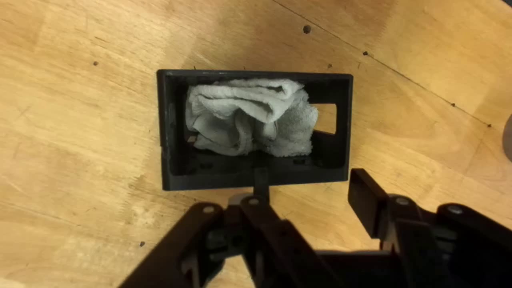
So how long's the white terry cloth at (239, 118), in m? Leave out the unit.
0.112
